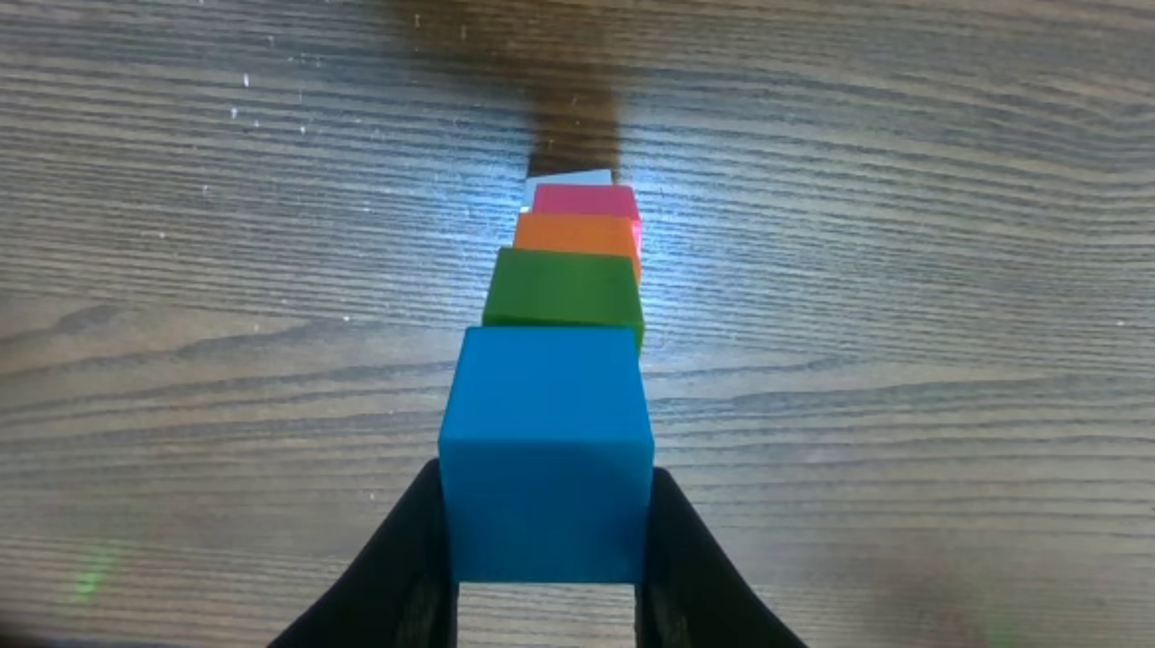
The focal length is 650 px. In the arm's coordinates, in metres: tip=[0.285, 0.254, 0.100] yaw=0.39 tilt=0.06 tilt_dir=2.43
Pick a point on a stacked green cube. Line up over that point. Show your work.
Stacked green cube: at (564, 292)
Going straight down, the gripper lands at: (547, 498)
Offset right in the image ≈ 0.001 m
Offset up in the image ≈ 0.024 m
Image right, in the arm's axes = (cos(yaw), sin(yaw)) = (cos(0.39), sin(0.39)) = (0.925, 0.380)
Image up, in the arm's axes = (-sin(yaw), cos(yaw)) = (-0.380, 0.925)
Move = offset right × image right + offset up × image up = 0.001 × (0.925, 0.380) + 0.024 × (-0.380, 0.925) = (-0.008, 0.023) m
New position = tip + move = (0.285, 0.254) + (-0.008, 0.023) = (0.277, 0.277) m
Distance to move = √((-0.008)² + 0.023²) = 0.024 m
Lined up already (within 0.02 m)? 0.024 ≥ 0.02, so no
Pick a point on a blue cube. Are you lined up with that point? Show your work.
Blue cube: at (548, 440)
Going straight down, the gripper lands at: (547, 498)
Offset right in the image ≈ 0.001 m
Offset up in the image ≈ 0.022 m
Image right, in the arm's axes = (cos(yaw), sin(yaw)) = (cos(0.39), sin(0.39)) = (0.925, 0.380)
Image up, in the arm's axes = (-sin(yaw), cos(yaw)) = (-0.380, 0.925)
Move = offset right × image right + offset up × image up = 0.001 × (0.925, 0.380) + 0.022 × (-0.380, 0.925) = (-0.007, 0.021) m
New position = tip + move = (0.285, 0.254) + (-0.007, 0.021) = (0.278, 0.275) m
Distance to move = √((-0.007)² + 0.021²) = 0.022 m
Lined up (within 0.02 m)? 0.022 ≥ 0.02, so no
